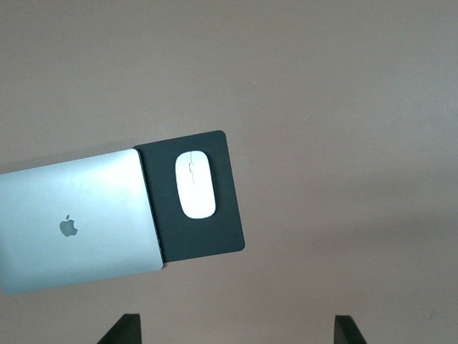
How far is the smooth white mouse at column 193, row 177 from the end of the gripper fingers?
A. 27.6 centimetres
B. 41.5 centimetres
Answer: B
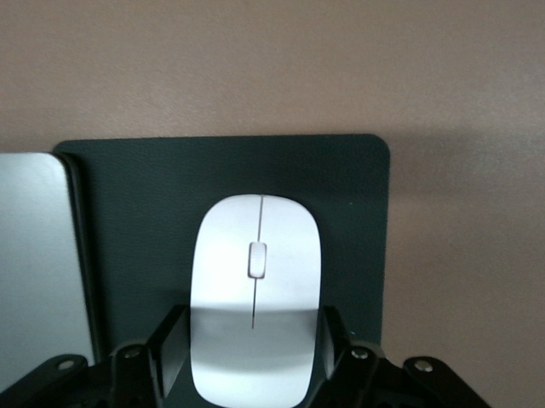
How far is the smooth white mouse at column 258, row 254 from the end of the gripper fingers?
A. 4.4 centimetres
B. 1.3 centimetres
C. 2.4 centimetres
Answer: A
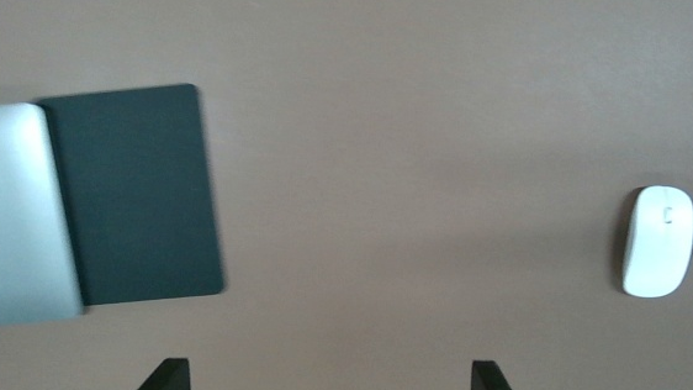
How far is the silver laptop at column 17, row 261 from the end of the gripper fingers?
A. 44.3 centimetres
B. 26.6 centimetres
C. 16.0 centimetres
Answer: A
